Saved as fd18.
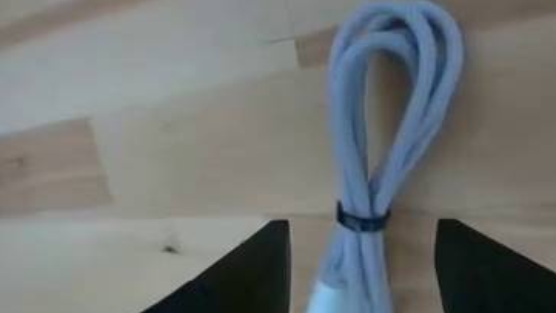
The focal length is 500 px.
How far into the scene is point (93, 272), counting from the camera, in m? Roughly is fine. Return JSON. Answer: {"estimate_m": 0.23}
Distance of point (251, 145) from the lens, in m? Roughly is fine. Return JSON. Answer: {"estimate_m": 0.16}
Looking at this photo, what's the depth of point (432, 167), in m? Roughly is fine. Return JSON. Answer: {"estimate_m": 0.13}
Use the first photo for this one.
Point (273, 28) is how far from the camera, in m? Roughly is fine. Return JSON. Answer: {"estimate_m": 0.15}
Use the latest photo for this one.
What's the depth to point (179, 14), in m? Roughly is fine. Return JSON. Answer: {"estimate_m": 0.16}
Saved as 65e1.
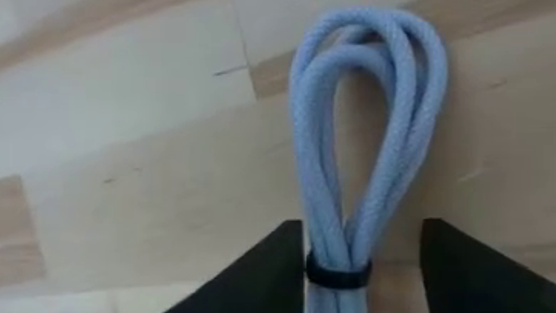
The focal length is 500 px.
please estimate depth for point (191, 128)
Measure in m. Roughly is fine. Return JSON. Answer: {"estimate_m": 0.14}
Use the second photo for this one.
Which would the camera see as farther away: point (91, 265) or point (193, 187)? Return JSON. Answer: {"estimate": "point (91, 265)"}
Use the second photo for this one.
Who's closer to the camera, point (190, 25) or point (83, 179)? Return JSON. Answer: {"estimate": "point (190, 25)"}
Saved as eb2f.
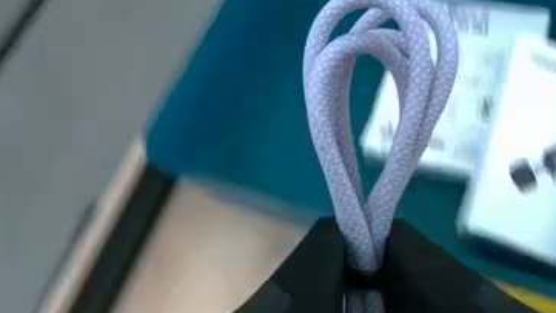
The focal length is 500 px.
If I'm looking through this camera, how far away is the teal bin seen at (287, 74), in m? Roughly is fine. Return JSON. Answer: {"estimate_m": 0.34}
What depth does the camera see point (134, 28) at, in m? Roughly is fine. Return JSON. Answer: {"estimate_m": 1.62}
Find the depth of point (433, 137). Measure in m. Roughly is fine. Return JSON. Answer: {"estimate_m": 0.27}
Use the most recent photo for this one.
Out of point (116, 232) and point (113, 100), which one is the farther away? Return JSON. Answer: {"estimate": "point (113, 100)"}
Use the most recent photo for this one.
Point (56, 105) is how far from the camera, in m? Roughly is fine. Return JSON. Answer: {"estimate_m": 1.58}
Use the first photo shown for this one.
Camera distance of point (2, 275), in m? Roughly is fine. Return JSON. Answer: {"estimate_m": 0.28}
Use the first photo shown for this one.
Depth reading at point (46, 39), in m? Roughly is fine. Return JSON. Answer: {"estimate_m": 0.20}
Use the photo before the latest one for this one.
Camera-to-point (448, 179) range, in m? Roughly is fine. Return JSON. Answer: {"estimate_m": 0.10}
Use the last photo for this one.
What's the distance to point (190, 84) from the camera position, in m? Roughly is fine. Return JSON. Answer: {"estimate_m": 0.28}
